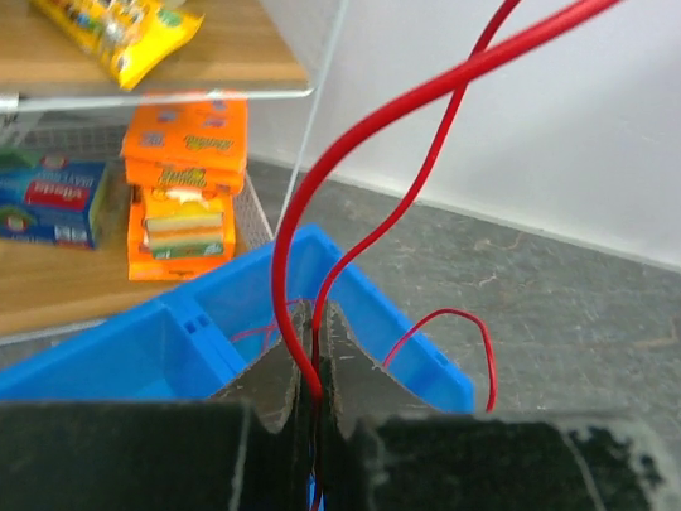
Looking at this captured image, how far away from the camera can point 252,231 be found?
527 millimetres

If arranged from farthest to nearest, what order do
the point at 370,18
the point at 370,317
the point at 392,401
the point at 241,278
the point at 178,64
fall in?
the point at 370,18 > the point at 370,317 > the point at 241,278 > the point at 178,64 > the point at 392,401

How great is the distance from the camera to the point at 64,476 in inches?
1.23

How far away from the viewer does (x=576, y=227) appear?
30.50 inches

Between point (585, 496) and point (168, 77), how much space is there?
13.25 inches

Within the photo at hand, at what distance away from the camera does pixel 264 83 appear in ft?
1.135

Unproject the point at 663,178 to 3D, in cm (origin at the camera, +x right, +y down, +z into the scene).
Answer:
(45.4, -10.8, 70.3)

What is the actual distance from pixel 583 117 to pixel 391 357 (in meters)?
0.426

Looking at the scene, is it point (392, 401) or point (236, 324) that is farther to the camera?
point (236, 324)

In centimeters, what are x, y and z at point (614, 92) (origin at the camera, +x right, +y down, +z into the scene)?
(33.8, -20.1, 61.5)

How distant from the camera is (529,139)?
0.667 metres

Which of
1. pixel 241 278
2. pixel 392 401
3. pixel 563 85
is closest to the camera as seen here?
pixel 392 401

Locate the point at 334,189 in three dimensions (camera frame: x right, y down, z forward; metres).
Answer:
(-0.008, -0.090, 0.680)

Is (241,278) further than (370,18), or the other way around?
(370,18)

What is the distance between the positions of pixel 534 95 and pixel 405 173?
0.637 ft

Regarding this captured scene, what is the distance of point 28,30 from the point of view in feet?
1.010

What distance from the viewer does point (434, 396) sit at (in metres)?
0.424

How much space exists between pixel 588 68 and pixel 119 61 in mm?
537

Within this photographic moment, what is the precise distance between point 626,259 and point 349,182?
0.448 meters

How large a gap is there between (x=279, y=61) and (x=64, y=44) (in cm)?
14.3

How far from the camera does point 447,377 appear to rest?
0.407m

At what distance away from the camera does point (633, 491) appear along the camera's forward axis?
32 millimetres
